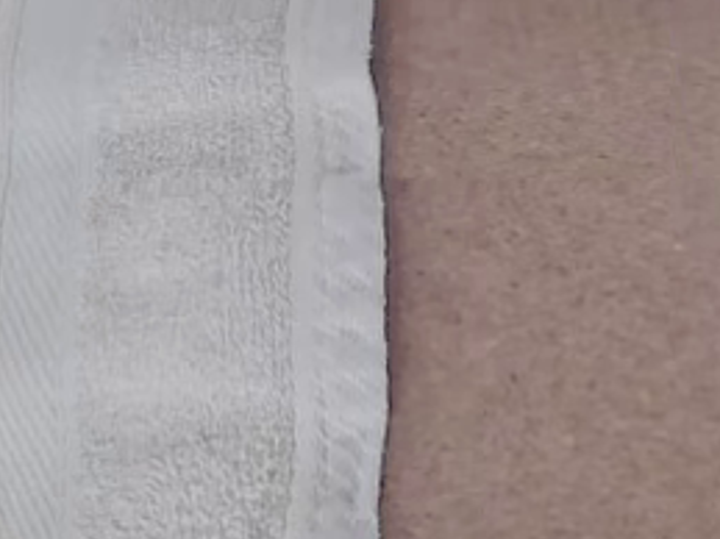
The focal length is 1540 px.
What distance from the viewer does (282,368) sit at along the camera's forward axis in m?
0.30

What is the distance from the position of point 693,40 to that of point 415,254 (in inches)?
2.97

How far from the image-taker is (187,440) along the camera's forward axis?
0.30 meters

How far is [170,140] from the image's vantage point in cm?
32.6

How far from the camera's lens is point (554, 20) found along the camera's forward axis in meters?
0.32

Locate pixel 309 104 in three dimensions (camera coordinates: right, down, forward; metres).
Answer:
(-0.011, -0.035, 0.323)

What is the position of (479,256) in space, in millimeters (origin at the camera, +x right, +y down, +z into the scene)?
(24, -2, 304)

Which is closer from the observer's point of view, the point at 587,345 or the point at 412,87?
the point at 587,345

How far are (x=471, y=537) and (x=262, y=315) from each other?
61 millimetres

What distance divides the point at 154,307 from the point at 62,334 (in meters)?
0.02

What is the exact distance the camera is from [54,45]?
1.131 ft

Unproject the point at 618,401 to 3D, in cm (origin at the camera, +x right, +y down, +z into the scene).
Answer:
(4.9, 2.5, 28.7)

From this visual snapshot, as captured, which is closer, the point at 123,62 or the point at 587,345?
the point at 587,345

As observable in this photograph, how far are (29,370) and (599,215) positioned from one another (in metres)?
0.12

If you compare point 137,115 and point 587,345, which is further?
point 137,115

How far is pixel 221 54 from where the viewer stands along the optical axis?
334 millimetres

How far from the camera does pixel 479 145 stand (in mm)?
314

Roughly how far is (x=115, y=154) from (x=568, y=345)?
107 millimetres

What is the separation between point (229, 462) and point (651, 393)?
0.08 meters

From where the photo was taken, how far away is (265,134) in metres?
0.32

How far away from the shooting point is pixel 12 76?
342 millimetres
